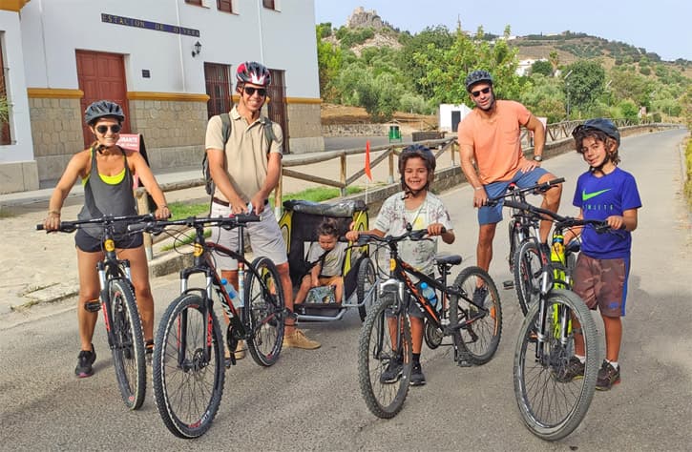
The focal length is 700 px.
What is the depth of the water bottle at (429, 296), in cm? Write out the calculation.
Opposite edges: (420, 283), (437, 302)
Real size ~ 15.9 cm
Size in pixels = sqrt((437 - 420)**2 + (302 - 283)**2) = 25 px
Depth = focal length * real size / size in pixels = 700 * 15.9 / 25 = 445.2 cm
